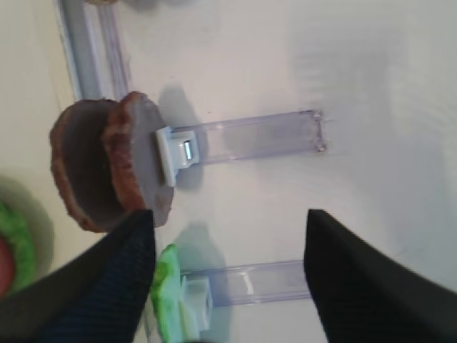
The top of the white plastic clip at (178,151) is 0.050 m above the table.
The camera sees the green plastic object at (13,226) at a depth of 0.279 m.
